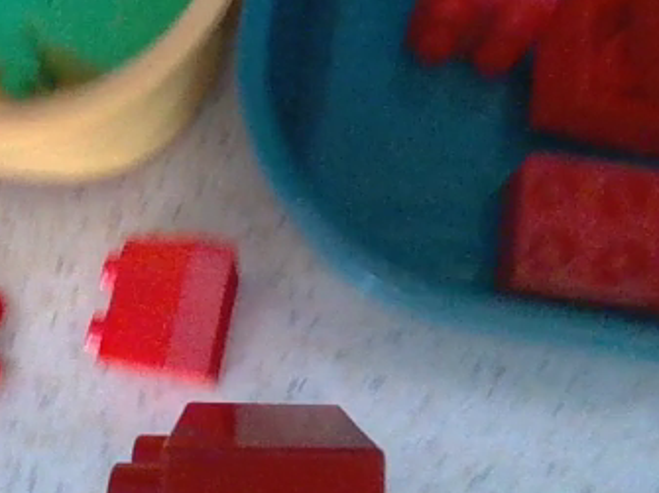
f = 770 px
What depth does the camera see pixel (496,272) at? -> Roughly 200 mm.
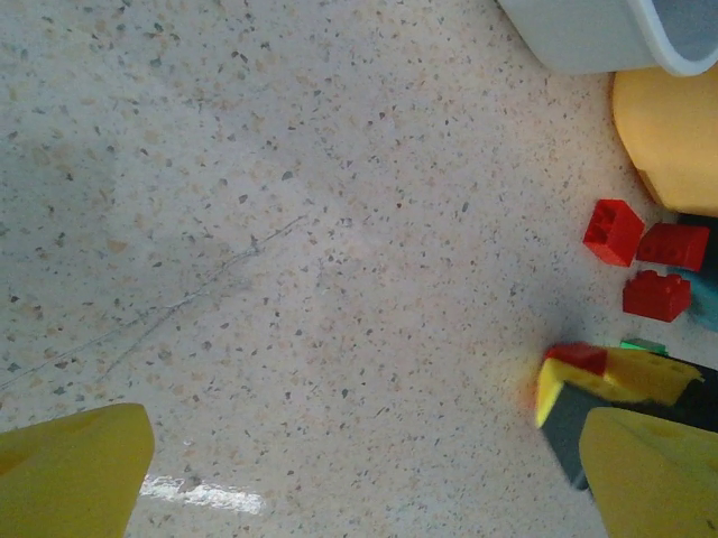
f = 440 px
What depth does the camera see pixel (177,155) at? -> Roughly 139 mm.
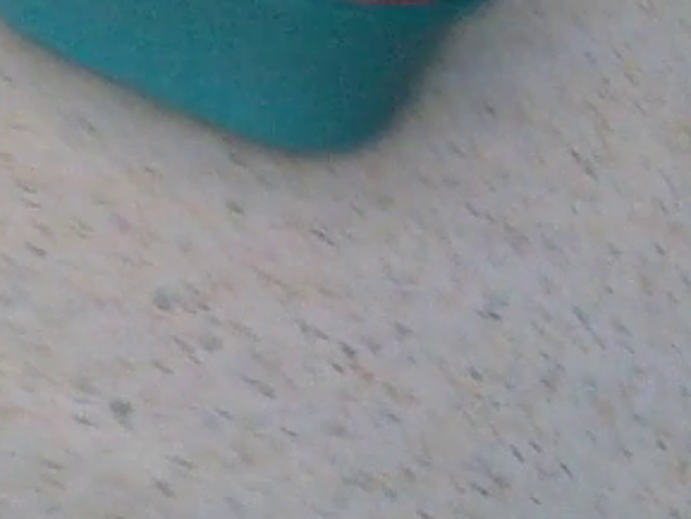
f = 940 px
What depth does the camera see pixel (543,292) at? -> Roughly 265 mm.
